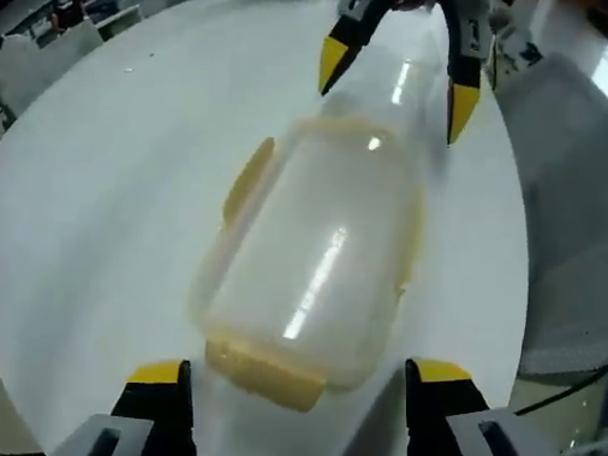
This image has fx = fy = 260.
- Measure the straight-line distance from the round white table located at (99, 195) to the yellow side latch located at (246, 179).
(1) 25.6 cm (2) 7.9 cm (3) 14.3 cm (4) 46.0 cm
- 3
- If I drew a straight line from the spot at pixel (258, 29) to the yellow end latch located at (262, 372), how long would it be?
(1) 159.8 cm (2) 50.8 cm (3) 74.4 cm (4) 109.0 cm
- 2
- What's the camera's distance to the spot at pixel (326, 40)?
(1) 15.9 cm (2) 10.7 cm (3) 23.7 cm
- 1
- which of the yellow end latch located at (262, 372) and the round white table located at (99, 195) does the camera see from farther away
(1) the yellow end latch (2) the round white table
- 2
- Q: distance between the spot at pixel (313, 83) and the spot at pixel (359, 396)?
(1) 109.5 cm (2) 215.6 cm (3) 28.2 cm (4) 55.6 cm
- 3
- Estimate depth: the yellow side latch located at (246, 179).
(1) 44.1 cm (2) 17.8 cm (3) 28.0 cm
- 2
